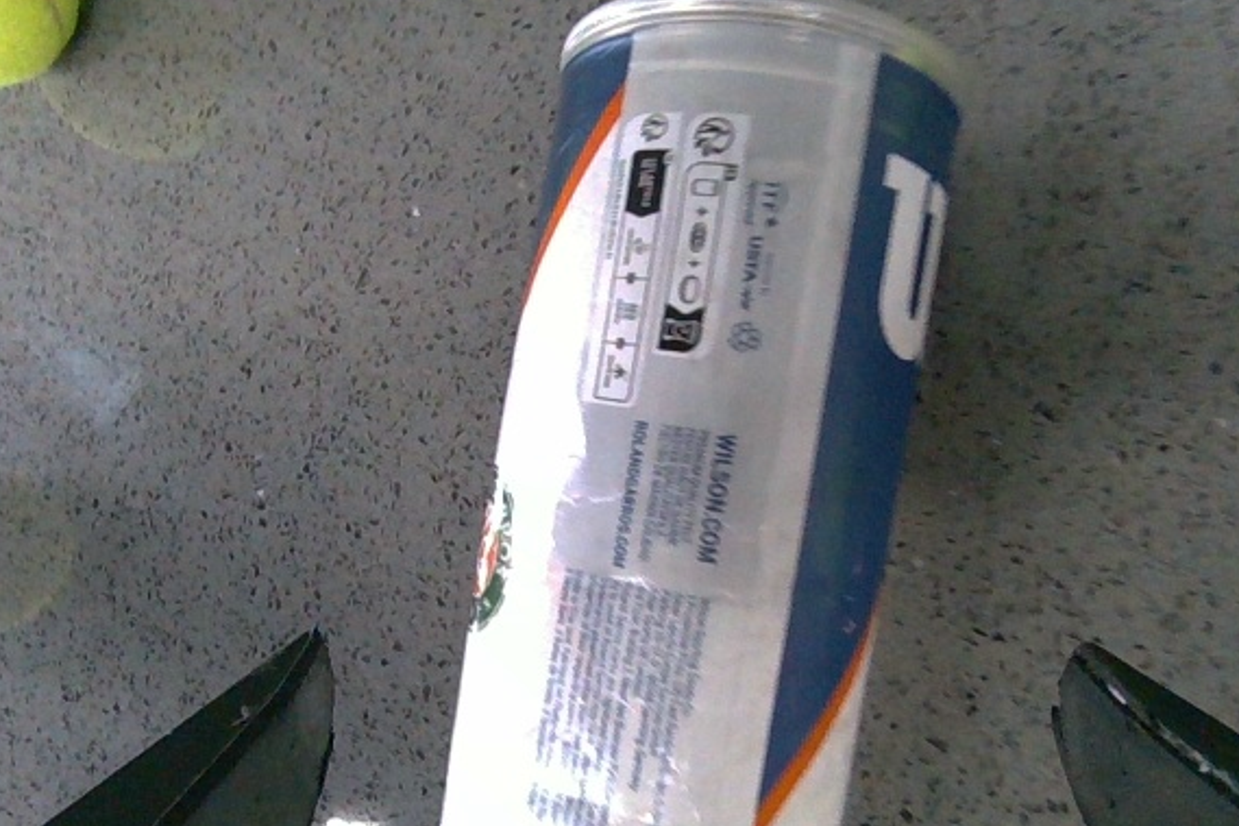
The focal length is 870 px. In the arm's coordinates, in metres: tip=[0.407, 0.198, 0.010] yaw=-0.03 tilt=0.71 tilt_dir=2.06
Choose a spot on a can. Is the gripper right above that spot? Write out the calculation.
Can: at (682, 559)
Spot straight below the gripper: (744, 631)
Gap right in the picture: about -0.009 m
Gap up in the picture: about 0.011 m
Picture right, in the arm's axes = (cos(yaw), sin(yaw)) = (cos(-0.03), sin(-0.03)) = (1.000, -0.030)
Picture up, in the arm's axes = (-sin(yaw), cos(yaw)) = (0.030, 1.000)
Move = gap right * picture right + gap up * picture up = -0.009 * (1.000, -0.030) + 0.011 * (0.030, 1.000) = (-0.009, 0.011) m
Goal = tip + move = (0.407, 0.198) + (-0.009, 0.011) = (0.398, 0.209) m
Length of the move = sqrt((-0.009)^2 + 0.011^2) = 0.014 m
Lined up (within 0.02 m)? 0.014 < 0.02, so yes
